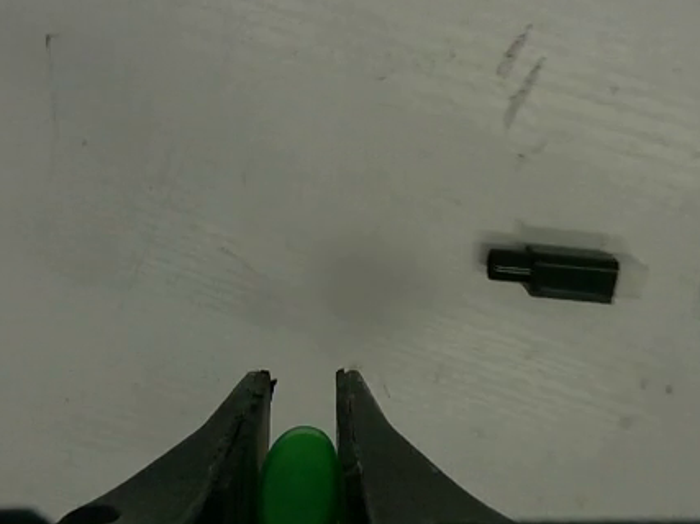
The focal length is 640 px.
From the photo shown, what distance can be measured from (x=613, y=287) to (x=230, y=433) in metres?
0.114

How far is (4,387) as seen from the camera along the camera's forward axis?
199mm

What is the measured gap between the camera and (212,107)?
0.174 meters

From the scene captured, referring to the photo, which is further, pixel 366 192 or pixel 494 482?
pixel 494 482

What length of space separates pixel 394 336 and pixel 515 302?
36mm

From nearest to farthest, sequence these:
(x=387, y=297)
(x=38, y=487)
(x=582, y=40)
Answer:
1. (x=582, y=40)
2. (x=387, y=297)
3. (x=38, y=487)

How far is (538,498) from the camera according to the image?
201 millimetres

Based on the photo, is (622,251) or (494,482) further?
(494,482)

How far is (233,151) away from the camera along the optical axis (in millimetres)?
177

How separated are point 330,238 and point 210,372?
0.056 meters

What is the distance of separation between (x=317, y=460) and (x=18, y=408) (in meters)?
0.132

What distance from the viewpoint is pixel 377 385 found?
19.3cm

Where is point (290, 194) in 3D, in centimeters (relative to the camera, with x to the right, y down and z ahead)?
(-1.6, -1.9, 17.9)

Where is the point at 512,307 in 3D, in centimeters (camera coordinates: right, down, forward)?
(4.7, 1.3, 18.5)

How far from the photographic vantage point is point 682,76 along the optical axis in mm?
166

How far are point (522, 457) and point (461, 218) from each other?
0.079 metres

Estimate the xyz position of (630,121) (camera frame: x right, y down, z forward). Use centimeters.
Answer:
(7.4, -3.7, 17.0)

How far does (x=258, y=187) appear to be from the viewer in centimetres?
17.9

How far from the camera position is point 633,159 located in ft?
0.566

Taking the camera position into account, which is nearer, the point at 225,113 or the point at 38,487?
the point at 225,113

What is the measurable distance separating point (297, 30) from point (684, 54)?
100mm

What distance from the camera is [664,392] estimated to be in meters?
0.190

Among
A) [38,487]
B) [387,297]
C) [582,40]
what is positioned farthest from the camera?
[38,487]
